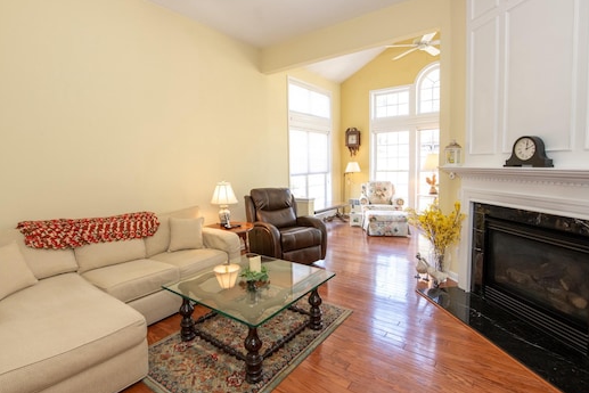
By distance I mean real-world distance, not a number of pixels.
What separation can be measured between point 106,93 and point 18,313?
2.11m

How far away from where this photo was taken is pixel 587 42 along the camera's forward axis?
2.07m

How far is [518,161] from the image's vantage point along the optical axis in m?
2.49

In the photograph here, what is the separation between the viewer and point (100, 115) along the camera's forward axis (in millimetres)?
2820

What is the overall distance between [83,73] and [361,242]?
4431mm

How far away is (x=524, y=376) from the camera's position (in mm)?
2035

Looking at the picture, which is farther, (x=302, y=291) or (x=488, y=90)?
(x=488, y=90)

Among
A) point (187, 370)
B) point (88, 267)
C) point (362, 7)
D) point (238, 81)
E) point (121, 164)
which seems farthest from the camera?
point (238, 81)

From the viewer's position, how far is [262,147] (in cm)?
493

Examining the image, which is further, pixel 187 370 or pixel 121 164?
pixel 121 164

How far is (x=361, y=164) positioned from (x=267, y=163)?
2.91 meters

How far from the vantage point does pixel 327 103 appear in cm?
681

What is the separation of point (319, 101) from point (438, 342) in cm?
529

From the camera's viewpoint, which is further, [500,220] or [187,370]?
[500,220]

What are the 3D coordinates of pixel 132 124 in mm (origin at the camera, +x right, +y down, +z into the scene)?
(-1768, -782, 3089)

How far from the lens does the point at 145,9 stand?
314 cm

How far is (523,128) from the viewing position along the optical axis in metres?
2.53

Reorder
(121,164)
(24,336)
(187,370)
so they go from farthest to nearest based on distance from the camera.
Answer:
(121,164)
(187,370)
(24,336)

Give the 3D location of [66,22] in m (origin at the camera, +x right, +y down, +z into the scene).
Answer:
(-2.10, -1.60, 2.54)

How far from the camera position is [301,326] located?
2.38 meters

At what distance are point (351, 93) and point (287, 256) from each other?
4.94 meters

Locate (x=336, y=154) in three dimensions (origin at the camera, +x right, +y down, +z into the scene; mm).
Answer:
(956, -1018, 7205)

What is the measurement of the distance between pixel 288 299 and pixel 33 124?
2.57 meters
